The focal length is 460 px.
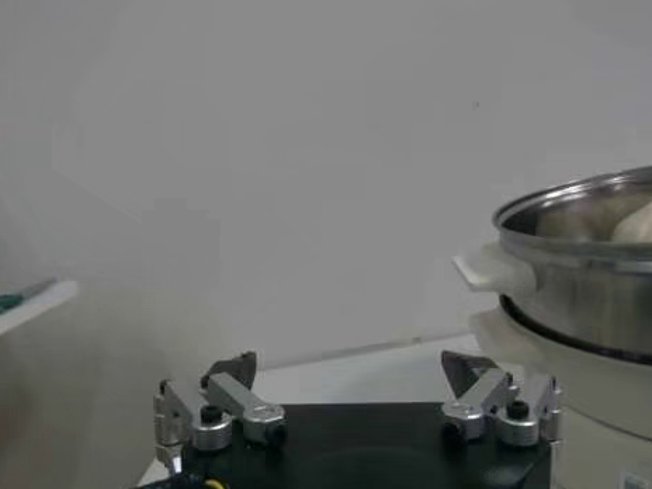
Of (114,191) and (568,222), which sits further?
(114,191)

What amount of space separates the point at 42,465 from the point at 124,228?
0.469 meters

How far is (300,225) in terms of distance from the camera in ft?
2.234

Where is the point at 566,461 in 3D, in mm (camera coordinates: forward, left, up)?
(340, -180, -162)

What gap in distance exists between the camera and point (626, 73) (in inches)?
23.83

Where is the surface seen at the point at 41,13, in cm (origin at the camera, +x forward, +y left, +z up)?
(64.2, 39.8, 32.2)

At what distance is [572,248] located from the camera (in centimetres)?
28.3

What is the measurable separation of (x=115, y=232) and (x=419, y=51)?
51.4 centimetres

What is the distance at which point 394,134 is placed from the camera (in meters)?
0.644

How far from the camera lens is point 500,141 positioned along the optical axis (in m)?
0.635

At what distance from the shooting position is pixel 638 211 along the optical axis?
0.415 metres

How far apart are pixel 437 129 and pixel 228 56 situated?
1.002 feet

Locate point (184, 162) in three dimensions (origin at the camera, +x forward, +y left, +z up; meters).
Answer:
(0.674, 0.206, 0.119)

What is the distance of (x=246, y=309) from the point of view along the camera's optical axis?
2.347 feet

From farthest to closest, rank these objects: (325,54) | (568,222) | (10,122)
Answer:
1. (10,122)
2. (325,54)
3. (568,222)

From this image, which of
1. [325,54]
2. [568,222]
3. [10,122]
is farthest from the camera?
[10,122]

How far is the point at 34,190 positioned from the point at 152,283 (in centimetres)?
22.6

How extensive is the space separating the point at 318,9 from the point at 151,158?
0.314m

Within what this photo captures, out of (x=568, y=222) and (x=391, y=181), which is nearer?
(x=568, y=222)

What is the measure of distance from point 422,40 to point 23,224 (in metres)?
0.653

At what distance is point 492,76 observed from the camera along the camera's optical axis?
0.618 m

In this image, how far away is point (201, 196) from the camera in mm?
682
